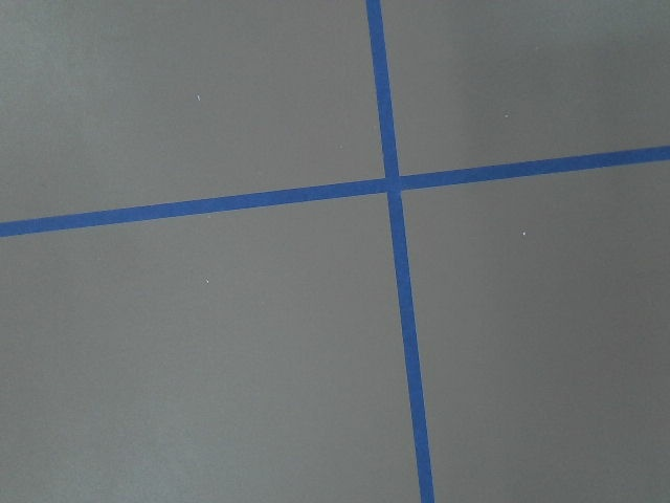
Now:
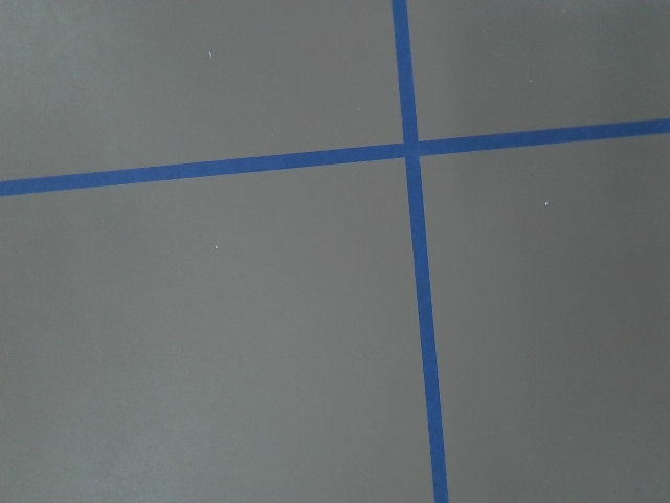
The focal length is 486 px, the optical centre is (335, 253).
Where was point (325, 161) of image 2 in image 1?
[310, 197]
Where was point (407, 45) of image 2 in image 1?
[386, 85]
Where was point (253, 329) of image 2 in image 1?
[245, 359]
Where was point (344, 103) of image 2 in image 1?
[328, 141]
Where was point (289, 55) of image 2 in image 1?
[274, 97]
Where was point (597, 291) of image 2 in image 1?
[575, 316]
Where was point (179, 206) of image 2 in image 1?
[172, 243]
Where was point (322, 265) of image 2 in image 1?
[310, 296]
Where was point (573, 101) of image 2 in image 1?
[546, 134]
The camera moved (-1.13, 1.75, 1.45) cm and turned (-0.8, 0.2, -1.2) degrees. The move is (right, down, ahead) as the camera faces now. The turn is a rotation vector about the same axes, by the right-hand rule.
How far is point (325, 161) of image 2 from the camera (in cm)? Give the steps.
Same point in image 1: (310, 197)
Lens distortion: small
With the camera's turn undone = (310, 197) rotated by (0.8, -0.2, 1.2) degrees = (310, 190)
Parallax in y = 190 - 161 = 29 px
Pixels from centre = 190 - 253 = -63 px
Depth = (focal length * move down - pixels from centre * move ahead) / parallax = (486 * 1.75 - (-63) * 1.45) / 29 = (850.5 - (-91.35)) / 29 = 941.85 / 29 = 32.5 cm
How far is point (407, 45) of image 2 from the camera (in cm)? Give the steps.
Same point in image 1: (386, 85)
Lens distortion: small
With the camera's turn undone = (386, 85) rotated by (0.8, -0.2, 1.2) degrees = (388, 79)
Parallax in y = 79 - 45 = 34 px
Pixels from centre = 79 - 253 = -174 px
Depth = (focal length * move down - pixels from centre * move ahead) / parallax = (486 * 1.75 - (-174) * 1.45) / 34 = (850.5 - (-252.3)) / 34 = 1102.8 / 34 = 32.4 cm
